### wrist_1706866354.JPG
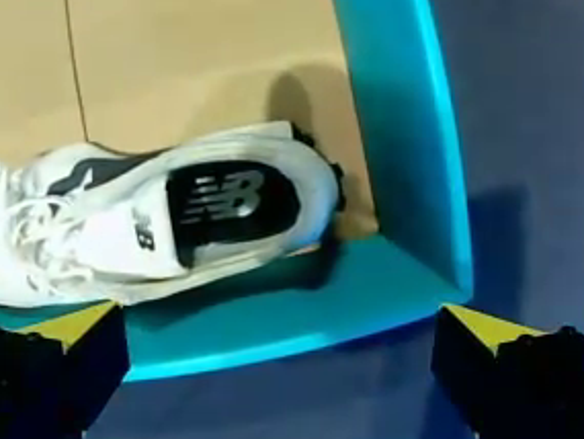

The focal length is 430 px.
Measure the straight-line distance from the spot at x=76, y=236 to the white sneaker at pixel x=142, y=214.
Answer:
49 millimeters.
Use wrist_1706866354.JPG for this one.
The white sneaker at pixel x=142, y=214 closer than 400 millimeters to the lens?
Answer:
Yes.
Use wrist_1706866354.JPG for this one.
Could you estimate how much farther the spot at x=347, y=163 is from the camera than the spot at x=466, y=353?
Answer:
231 millimeters.
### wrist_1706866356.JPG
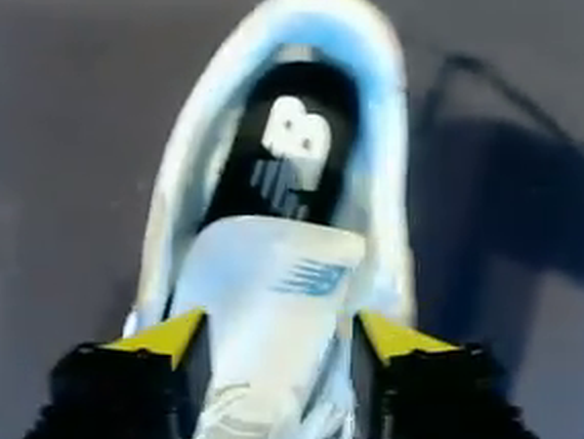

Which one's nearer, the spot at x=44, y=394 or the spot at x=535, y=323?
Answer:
The spot at x=44, y=394.
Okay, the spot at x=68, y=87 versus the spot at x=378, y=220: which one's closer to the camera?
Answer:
The spot at x=378, y=220.
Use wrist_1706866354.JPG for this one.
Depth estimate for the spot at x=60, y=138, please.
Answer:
301 millimeters.
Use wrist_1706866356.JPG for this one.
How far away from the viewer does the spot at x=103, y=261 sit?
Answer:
228 millimeters.
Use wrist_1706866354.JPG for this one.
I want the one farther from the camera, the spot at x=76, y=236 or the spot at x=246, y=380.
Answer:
The spot at x=246, y=380.
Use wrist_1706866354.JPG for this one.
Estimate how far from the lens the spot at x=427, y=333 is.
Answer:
367 millimeters.
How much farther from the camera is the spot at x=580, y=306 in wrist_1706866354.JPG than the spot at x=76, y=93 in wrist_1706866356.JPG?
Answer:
171 millimeters.
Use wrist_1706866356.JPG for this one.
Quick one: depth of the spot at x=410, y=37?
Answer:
242 millimeters.
